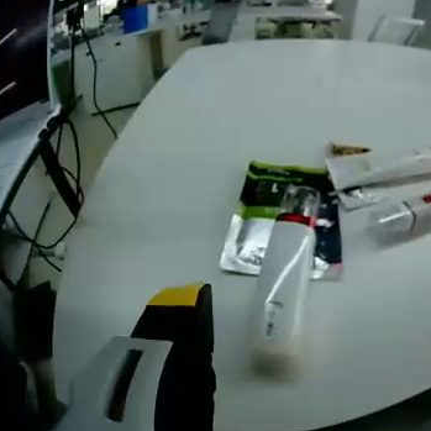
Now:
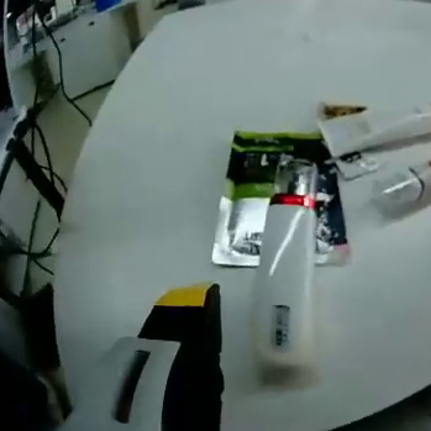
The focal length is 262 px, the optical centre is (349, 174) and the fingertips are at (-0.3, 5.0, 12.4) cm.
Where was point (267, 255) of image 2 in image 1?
[268, 265]
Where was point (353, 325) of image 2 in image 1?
[342, 336]
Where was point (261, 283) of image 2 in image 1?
[260, 290]
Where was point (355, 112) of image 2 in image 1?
[360, 153]
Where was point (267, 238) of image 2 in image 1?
[269, 251]
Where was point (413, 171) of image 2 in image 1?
[406, 204]
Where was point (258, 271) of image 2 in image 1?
[259, 279]
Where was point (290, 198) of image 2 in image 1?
[294, 216]
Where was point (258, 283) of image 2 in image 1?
[258, 290]
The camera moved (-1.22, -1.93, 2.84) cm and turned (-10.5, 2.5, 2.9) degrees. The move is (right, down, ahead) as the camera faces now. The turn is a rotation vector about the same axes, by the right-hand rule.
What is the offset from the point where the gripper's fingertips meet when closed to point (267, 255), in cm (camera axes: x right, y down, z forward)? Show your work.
In image 1: (268, 265)
Lens distortion: large, but it mostly cancels out here
Corrected for the turn = (268, 265) rotated by (10.5, -2.5, -2.9) degrees = (263, 219)
Shift in y = 219 - 255 = -36 px
Pixels from centre = 219 - 174 = 45 px
Depth = (focal length * move down - pixels from centre * move ahead) / shift = (262 * (-1.93) - 45 * 2.84) / (-36) = (-505.66 - 127.8) / (-36) = -633.46 / (-36) = 17.6 cm
Right of the camera ≈ -5.9 cm
Down from the camera ≈ 5.8 cm
From the fingertips = (right, down, depth) - fingertips = (-5.9, 5.8, 17.6) - (-0.3, 5.0, 12.4) = (-5.6, 0.8, 5.2) cm
Between the fingers? no
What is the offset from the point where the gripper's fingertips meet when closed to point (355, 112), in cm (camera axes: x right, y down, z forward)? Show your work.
In image 1: (360, 153)
Lens distortion: too large to triangulate
Depth by eye ≈ 34.2 cm
Right of the camera = (x - centre x) * depth / focal length = (355 - 349) * 34.2 / 262 = 0.8 cm
Down from the camera = (y - centre y) * depth / focal length = (112 - 174) * 34.2 / 262 = -8.1 cm
From the fingertips = (right, down, depth) - fingertips = (0.8, -8.1, 34.2) - (-0.3, 5.0, 12.4) = (1.1, -13.1, 21.8) cm
Between the fingers? no
